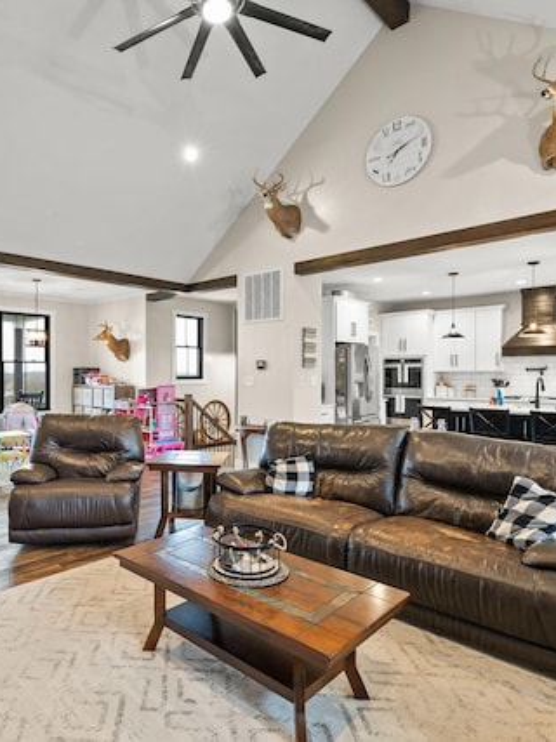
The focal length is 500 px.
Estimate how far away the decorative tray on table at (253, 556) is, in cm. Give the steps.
Edge pixels: (207, 569), (288, 569)
Real size ≈ 35.3 cm
Apparent size = 288 - 207 = 81 px
Distance = focal length · real size / apparent size = 500 · 35.3 / 81 = 217.9 cm
